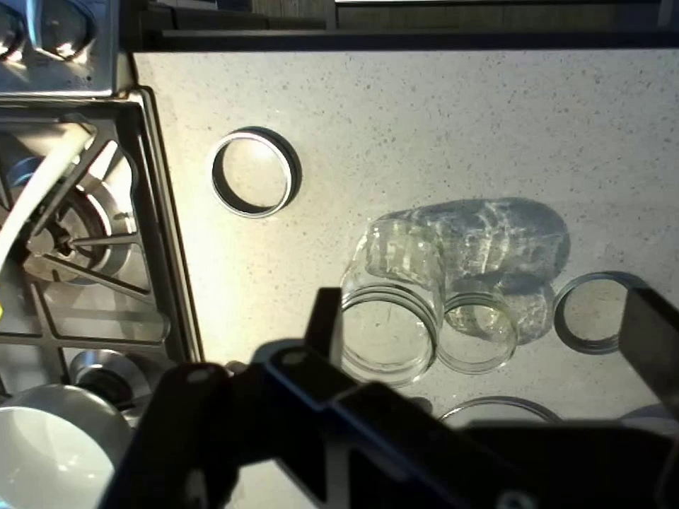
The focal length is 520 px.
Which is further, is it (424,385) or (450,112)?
(424,385)

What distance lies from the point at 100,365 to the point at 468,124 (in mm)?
546

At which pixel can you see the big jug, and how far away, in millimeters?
[390,283], 396 millimeters

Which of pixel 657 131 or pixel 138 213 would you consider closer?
pixel 657 131

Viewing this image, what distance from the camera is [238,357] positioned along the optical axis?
2.059ft

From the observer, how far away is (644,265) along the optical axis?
0.487 m

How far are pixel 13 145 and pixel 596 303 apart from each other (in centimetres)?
63.7

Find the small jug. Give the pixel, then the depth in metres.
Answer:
(478,347), 0.558 metres

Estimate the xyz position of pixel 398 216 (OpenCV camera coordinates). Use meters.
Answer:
(0.060, -0.038, 0.518)

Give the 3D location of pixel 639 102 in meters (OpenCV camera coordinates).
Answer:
(0.260, -0.133, 0.431)

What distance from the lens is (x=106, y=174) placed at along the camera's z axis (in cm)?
59.3

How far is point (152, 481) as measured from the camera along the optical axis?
0.084 m

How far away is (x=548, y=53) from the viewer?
43.2 cm

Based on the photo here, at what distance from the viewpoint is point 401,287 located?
392 mm

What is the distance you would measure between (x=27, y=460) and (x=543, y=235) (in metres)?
0.639

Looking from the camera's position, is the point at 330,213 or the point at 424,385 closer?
the point at 330,213

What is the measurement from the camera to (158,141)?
0.530 metres

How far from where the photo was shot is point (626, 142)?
44.6 cm

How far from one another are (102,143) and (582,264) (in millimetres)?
474
